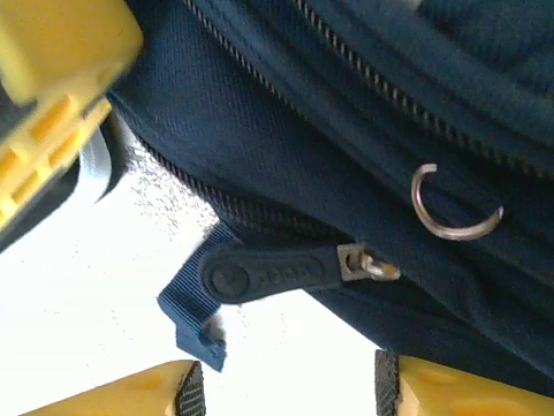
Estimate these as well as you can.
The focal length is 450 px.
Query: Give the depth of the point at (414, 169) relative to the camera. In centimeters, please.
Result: 7.6 cm
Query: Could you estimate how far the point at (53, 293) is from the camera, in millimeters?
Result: 246 mm
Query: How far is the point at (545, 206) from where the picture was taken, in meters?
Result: 0.067 m
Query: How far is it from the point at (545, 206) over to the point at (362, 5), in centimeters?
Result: 4.1 cm
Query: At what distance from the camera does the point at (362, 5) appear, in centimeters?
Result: 6.3 cm
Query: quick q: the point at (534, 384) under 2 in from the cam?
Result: no
